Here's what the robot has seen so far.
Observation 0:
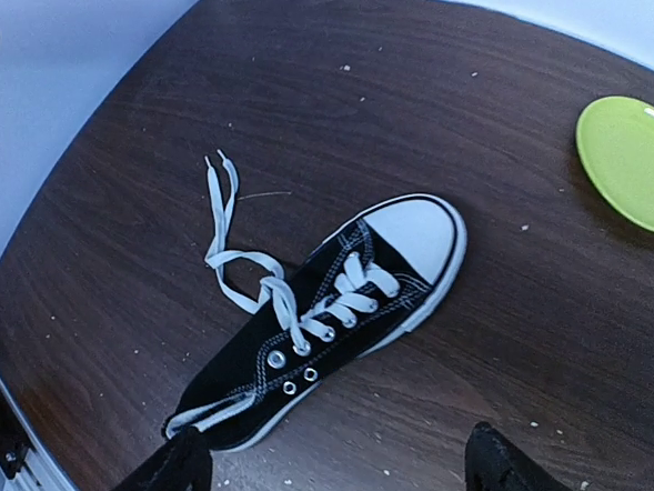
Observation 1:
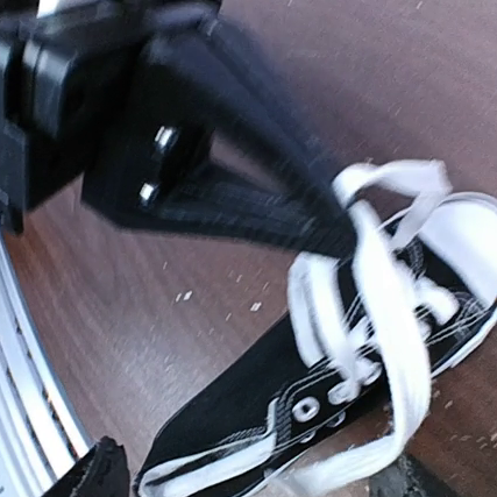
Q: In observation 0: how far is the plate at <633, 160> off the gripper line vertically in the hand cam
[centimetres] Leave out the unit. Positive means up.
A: 5.4
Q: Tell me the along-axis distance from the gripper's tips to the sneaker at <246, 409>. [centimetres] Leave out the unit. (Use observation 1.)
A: 8.1
